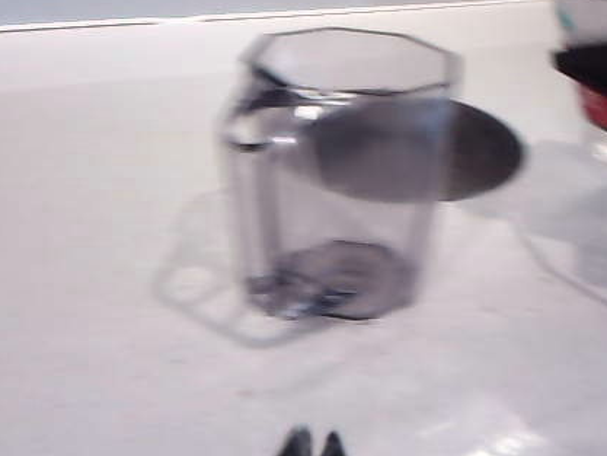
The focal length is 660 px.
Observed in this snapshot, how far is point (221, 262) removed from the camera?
0.311 meters

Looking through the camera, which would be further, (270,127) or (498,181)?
(498,181)

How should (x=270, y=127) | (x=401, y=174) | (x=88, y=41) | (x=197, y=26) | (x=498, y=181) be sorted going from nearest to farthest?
(x=270, y=127)
(x=401, y=174)
(x=498, y=181)
(x=88, y=41)
(x=197, y=26)

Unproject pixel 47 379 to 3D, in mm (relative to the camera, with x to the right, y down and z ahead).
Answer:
(-90, 53, 252)

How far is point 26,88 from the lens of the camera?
0.490 m

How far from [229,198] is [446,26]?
403 mm

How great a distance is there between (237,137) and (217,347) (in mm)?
92

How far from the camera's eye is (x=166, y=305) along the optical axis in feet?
0.941

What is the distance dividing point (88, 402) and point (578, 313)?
0.649 ft

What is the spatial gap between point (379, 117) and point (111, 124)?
0.890ft

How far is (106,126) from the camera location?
43.9 cm

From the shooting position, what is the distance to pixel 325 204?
234mm

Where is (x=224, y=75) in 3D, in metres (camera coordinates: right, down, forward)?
(-0.061, -0.120, 0.525)

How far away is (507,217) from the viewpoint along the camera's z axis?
1.141 ft

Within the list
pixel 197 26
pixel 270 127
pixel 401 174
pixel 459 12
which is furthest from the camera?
pixel 459 12

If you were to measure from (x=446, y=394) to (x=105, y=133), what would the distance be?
0.925ft

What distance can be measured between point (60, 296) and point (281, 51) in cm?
13.8

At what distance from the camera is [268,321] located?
10.93 inches

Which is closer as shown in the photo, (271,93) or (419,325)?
(271,93)

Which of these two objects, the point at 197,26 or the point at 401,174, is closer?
the point at 401,174

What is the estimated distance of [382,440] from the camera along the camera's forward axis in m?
0.226

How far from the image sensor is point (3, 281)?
30.0 centimetres

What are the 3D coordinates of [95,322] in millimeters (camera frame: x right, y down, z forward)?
(-82, 37, 277)
